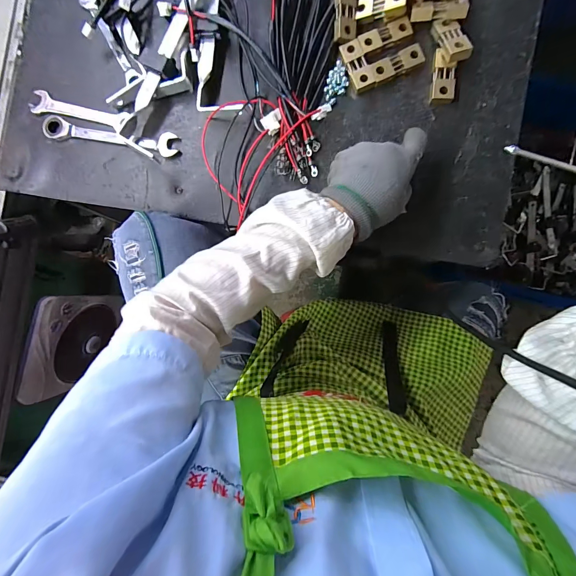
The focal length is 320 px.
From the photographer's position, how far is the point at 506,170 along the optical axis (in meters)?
0.404

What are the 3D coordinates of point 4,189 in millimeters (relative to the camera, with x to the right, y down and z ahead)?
(-421, -147, 438)

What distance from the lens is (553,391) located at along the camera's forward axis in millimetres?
263

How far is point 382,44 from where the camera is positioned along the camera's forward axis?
0.403 metres

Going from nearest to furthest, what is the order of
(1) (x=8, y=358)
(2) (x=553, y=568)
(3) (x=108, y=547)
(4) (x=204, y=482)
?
(3) (x=108, y=547) < (4) (x=204, y=482) < (2) (x=553, y=568) < (1) (x=8, y=358)

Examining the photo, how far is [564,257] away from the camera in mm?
977

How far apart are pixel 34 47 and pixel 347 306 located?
654 mm

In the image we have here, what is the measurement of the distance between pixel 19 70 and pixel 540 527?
0.784m

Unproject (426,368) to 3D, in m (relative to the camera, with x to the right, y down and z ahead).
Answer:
(0.225, 0.132, 0.546)

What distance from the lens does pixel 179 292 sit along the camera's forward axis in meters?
0.290

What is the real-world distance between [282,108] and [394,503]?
429 mm

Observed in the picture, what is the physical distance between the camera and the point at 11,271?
1.601 ft

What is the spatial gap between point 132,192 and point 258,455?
382mm

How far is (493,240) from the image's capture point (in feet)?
1.341

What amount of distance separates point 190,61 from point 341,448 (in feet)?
1.585

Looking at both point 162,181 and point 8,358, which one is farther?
point 8,358

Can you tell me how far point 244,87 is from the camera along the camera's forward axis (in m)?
0.423

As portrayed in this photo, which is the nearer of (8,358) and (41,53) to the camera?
(41,53)

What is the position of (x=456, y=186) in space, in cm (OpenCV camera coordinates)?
(20.8, -12.9, 41.1)

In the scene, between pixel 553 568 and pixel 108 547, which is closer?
pixel 108 547

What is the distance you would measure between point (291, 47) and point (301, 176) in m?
0.173

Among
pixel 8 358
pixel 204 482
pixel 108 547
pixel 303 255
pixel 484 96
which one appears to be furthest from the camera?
pixel 8 358

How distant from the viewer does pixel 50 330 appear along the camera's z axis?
0.854 metres
